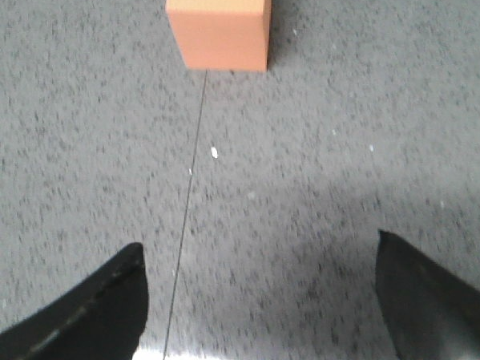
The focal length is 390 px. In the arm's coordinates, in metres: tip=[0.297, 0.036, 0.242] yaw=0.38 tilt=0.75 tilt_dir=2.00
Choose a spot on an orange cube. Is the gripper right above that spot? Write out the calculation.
Orange cube: at (219, 13)
Where the gripper would land: (274, 294)
Error right in the picture ≈ -0.025 m
Error up in the picture ≈ 0.158 m
Picture right, in the arm's axes = (cos(yaw), sin(yaw)) = (cos(0.38), sin(0.38)) = (0.929, 0.371)
Picture up, in the arm's axes = (-sin(yaw), cos(yaw)) = (-0.371, 0.929)
Move = error right · picture right + error up · picture up = -0.025 · (0.929, 0.371) + 0.158 · (-0.371, 0.929) = (-0.082, 0.138) m
New position = tip + move = (0.297, 0.036) + (-0.082, 0.138) = (0.215, 0.174) m
Distance to move = √((-0.082)² + 0.138²) = 0.161 m
Lined up (within 0.02 m)? 0.161 ≥ 0.02, so no
